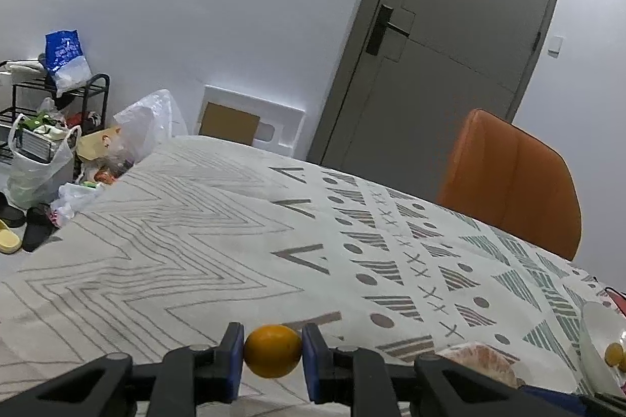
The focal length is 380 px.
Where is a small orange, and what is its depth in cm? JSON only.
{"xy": [271, 346], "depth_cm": 12.9}
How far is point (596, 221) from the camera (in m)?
0.911
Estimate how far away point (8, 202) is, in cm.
132.3
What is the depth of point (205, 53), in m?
1.460
